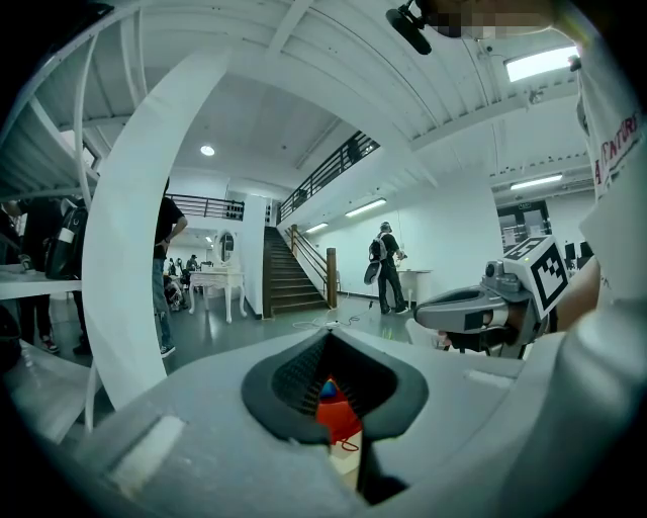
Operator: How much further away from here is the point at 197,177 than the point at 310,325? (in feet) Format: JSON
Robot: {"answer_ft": 8.0}
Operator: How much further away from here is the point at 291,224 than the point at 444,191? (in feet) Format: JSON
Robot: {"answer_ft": 8.8}
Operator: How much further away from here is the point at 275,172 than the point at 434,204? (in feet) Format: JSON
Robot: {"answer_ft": 11.6}
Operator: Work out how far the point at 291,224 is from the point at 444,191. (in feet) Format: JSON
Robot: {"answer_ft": 14.4}
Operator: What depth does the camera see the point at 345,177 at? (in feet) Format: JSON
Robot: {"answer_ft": 9.7}
